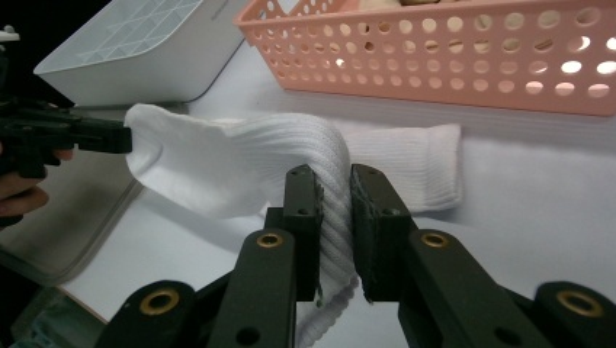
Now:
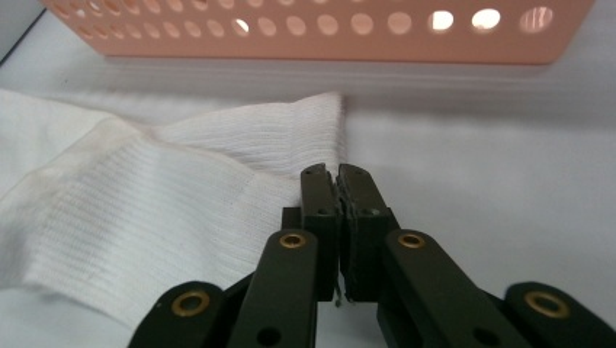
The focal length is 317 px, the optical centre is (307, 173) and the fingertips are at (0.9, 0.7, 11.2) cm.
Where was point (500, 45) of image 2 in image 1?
[573, 102]
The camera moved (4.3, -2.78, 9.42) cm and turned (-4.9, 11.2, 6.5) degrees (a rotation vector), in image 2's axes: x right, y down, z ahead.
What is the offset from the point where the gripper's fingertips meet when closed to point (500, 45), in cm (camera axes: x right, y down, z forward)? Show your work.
In image 1: (573, 102)
Lens distortion: small, but the shift is too small to rely on once the turn is undone
Depth by eye ≈ 11.8 cm
Right of the camera = (x − centre x) × depth ÷ focal length = (500 − 307) × 11.8 ÷ 317 = 7.2 cm
Down from the camera = (y − centre y) × depth ÷ focal length = (45 − 173) × 11.8 ÷ 317 = -4.8 cm
Offset = (right, down, depth) − fingertips = (7.2, -4.8, 11.8) − (0.9, 0.7, 11.2) = (6.3, -5.5, 0.6) cm
If I closed now, would that point be between the fingertips? no
